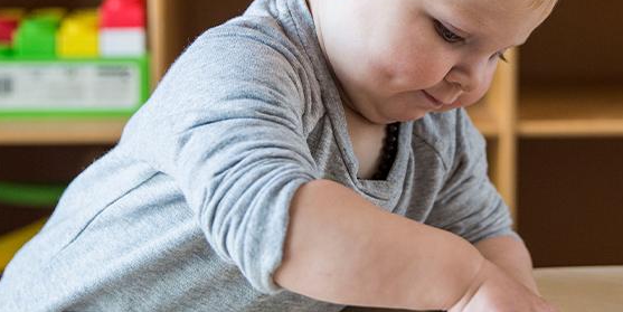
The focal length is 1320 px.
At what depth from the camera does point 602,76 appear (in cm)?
230

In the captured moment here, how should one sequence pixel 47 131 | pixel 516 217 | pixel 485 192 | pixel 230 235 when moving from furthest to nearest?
pixel 516 217, pixel 47 131, pixel 485 192, pixel 230 235

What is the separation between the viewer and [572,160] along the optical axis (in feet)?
7.77

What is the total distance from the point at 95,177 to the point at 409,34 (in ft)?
1.00

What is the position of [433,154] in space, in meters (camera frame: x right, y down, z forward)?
(0.10, 0.00, 1.12)

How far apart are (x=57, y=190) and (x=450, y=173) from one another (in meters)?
1.10

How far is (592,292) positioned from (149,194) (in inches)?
14.0

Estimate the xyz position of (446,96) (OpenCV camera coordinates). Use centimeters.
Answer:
(10, -4, 98)

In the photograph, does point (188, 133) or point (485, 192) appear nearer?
point (188, 133)

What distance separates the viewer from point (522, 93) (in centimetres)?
219

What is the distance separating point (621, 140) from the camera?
236cm

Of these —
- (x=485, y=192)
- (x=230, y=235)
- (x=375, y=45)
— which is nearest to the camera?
(x=230, y=235)

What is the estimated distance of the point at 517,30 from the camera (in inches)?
36.0

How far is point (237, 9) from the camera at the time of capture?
2283 millimetres

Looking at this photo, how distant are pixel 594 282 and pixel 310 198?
1.27ft

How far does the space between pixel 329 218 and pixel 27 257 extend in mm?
440

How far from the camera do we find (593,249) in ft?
7.88

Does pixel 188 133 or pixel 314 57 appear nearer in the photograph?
pixel 188 133

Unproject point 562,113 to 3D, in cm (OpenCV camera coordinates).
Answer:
(38, -6, 199)

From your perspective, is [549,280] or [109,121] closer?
[549,280]

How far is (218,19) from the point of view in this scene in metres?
2.28

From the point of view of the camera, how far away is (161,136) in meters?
0.89

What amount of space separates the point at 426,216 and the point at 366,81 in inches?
7.3
